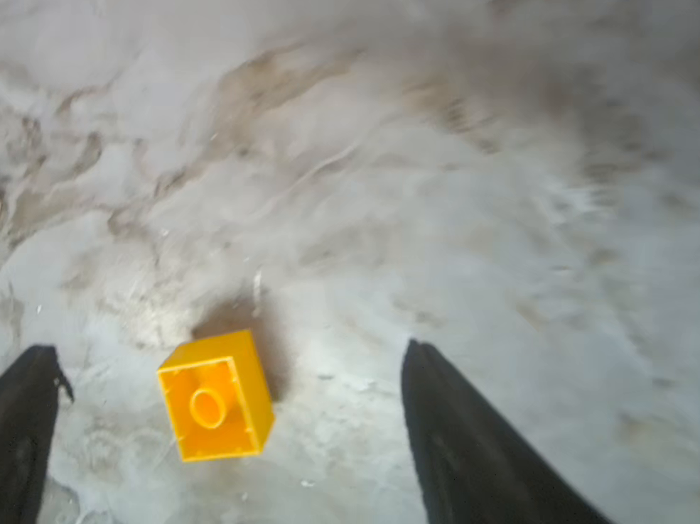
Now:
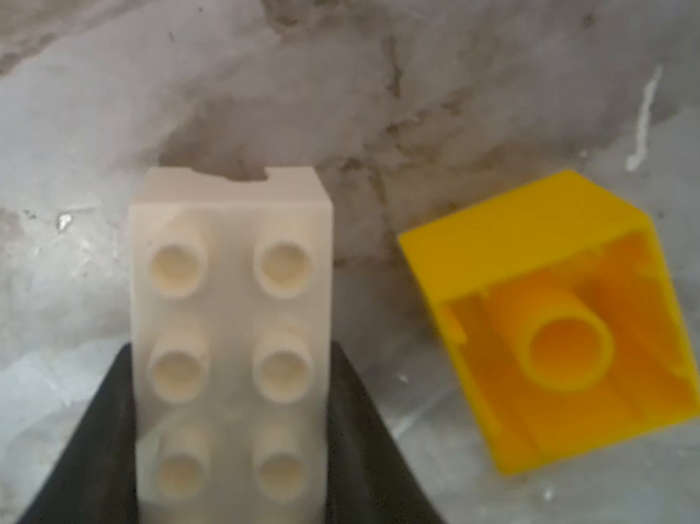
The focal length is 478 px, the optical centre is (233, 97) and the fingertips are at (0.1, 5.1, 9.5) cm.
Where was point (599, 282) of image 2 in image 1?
[218, 381]
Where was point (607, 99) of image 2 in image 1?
[240, 282]
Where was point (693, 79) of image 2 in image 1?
[274, 276]
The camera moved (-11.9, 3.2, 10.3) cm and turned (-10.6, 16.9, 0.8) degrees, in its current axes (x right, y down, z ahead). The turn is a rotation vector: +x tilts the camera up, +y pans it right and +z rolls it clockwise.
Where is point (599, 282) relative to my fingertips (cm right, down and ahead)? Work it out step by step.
In image 1: (218, 381)
Lens distortion: small
With the camera's turn undone = (218, 381) rotated by (10.6, -16.9, -0.8) degrees = (82, 284)
Parallax in x = 82 - 599 = -517 px
Pixels from centre = 82 - 233 = -151 px
Depth = (focal length * move right - pixels from centre * move ahead) / parallax = (478 * (-11.9) - (-151) * 10.3) / (-517) = (-5688.2 - (-1555.3)) / (-517) = -4132.9 / (-517) = 8.0 cm
Right of the camera ≈ 6.1 cm
Down from the camera ≈ 2.9 cm
From the fingertips = (right, down, depth) - fingertips = (6.1, 2.9, 8.0) - (0.1, 5.1, 9.5) = (6.0, -2.2, -1.5) cm
Between the fingers? no
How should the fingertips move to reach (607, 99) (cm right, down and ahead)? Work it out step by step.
In image 1: (240, 282)
Lens distortion: small
With the camera's turn undone = (240, 282) rotated by (10.6, -16.9, -0.8) degrees = (100, 191)
Parallax in x = 100 - 607 = -507 px
Pixels from centre = 100 - 233 = -133 px
Depth = (focal length * move right - pixels from centre * move ahead) / parallax = (478 * (-11.9) - (-133) * 10.3) / (-507) = (-5688.2 - (-1369.9)) / (-507) = -4318.3 / (-507) = 8.5 cm
Right of the camera = (x - centre x) * depth / focal length = (607 - 233) * 8.5 / 478 = 6.7 cm
Down from the camera = (y - centre y) * depth / focal length = (99 - 97) * 8.5 / 478 = 0.0 cm
From the fingertips = (right, down, depth) - fingertips = (6.7, 0.0, 8.5) - (0.1, 5.1, 9.5) = (6.6, -5.1, -1.0) cm
Between the fingers? no
